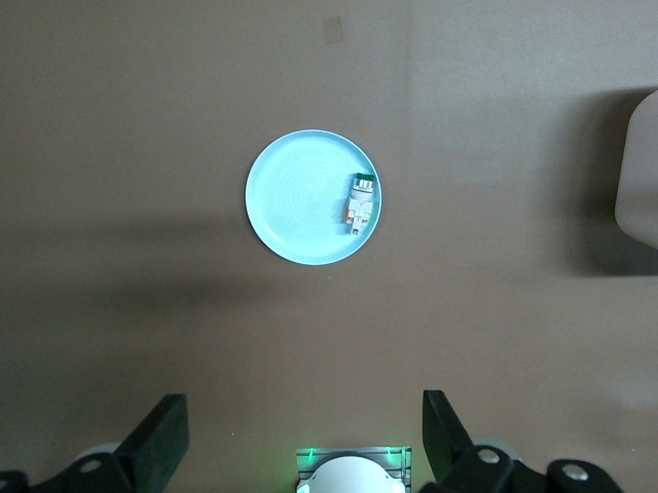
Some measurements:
> Of the spot at pixel [550, 363] and the spot at pixel [309, 146], which sits deeper in the scene?
When the spot at pixel [550, 363] and the spot at pixel [309, 146] are compared by camera distance, the farther is the spot at pixel [550, 363].
> So how far away from us is the plate @ [314, 198] in this picture?
The photo places the plate @ [314, 198] at a depth of 55.6 cm.
> what depth is the spot at pixel [80, 202] at
Measured from the camera, the spot at pixel [80, 202] is 56.7 cm away.
> What's the distance between the spot at pixel [63, 441] and the plate @ [314, 198]?
distance from the spot at pixel [63, 441] to the plate @ [314, 198] is roughly 61.5 cm
> The spot at pixel [63, 441] vs the spot at pixel [138, 179]: is the first one nearer the camera? (yes/no)
No
> How far does the camera sit from the spot at pixel [494, 33]?
Along the camera's viewing axis, the spot at pixel [494, 33] is 49.5 cm out.
> How far away from the viewer does the spot at pixel [486, 142] sit?
The spot at pixel [486, 142] is at a depth of 53.2 cm.
